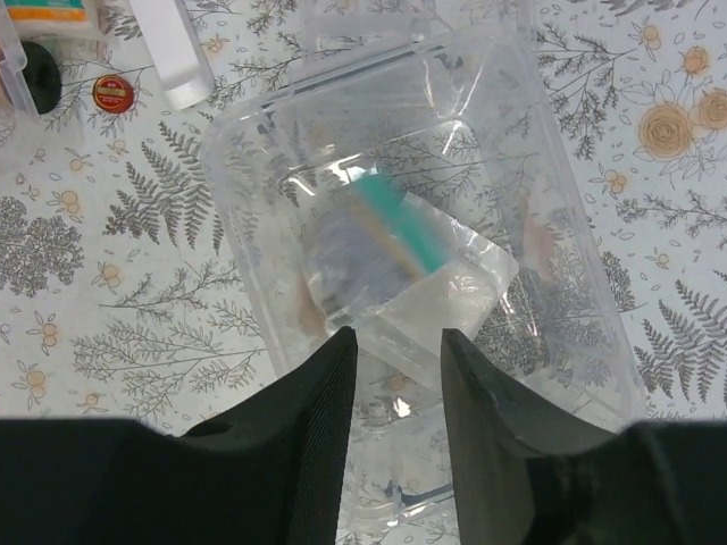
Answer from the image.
Prompt: What's the z-distance of the surface at (x=578, y=320) from the camera in cm?
Response: 34.6 cm

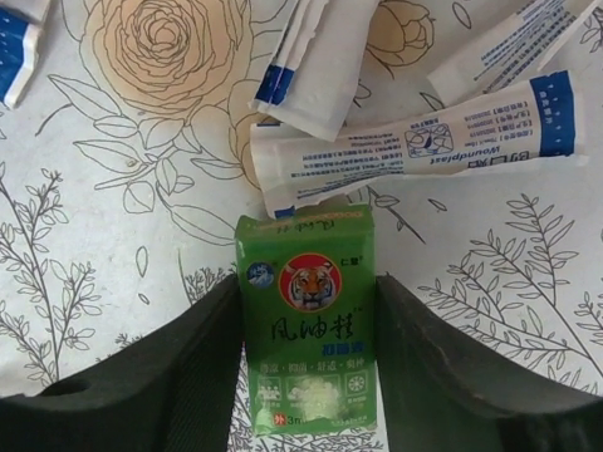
Prompt: What's the z-distance of the surface at (x=3, y=155) from the camera in cm?
Response: 14.2 cm

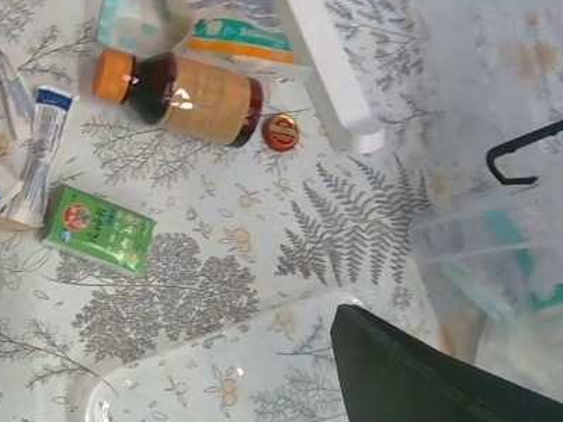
Prompt: What's the z-distance of the surface at (x=89, y=361) from the camera in cm?
Response: 32.6 cm

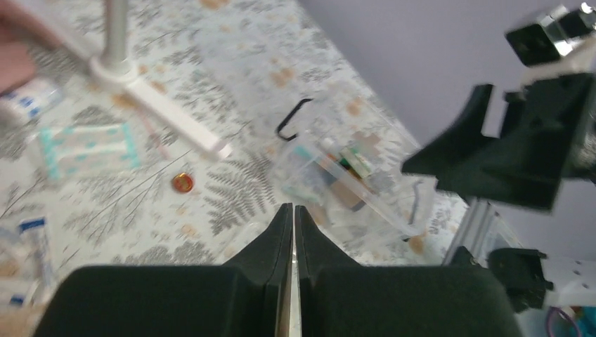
Prompt: What's the z-distance of the surface at (x=514, y=193) from the camera in cm?
Response: 22.8 cm

